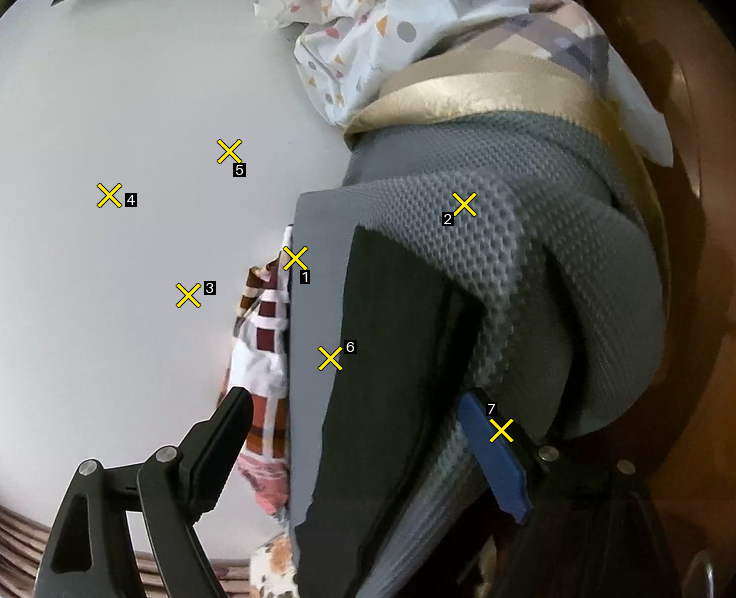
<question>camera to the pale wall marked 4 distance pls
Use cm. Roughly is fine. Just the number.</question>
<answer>53</answer>
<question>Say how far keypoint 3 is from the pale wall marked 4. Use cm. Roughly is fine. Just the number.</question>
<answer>36</answer>
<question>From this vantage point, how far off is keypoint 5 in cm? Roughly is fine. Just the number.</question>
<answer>63</answer>
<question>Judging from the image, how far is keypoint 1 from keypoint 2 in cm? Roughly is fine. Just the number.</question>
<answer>51</answer>
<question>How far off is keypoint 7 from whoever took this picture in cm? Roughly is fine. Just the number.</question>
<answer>8</answer>
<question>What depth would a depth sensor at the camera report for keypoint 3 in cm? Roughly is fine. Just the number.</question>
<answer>68</answer>
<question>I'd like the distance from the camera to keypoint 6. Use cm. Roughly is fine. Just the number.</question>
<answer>33</answer>
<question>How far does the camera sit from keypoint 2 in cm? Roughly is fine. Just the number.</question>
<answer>13</answer>
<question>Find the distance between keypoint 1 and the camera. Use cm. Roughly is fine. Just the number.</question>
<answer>59</answer>
